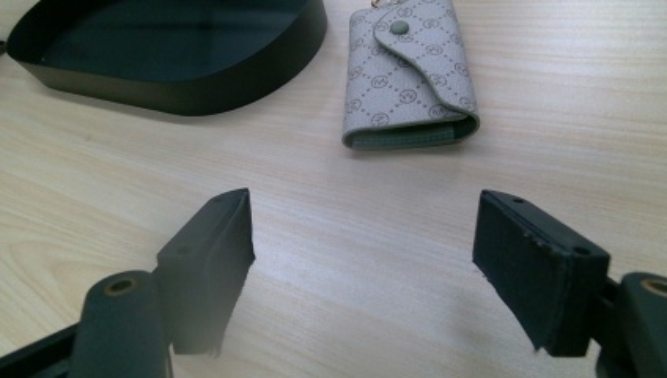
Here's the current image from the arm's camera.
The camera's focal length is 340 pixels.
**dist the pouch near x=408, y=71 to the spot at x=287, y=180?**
around 8.4 cm

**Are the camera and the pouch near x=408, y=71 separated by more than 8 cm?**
yes

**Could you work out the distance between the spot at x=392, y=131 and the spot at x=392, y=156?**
around 1.3 cm

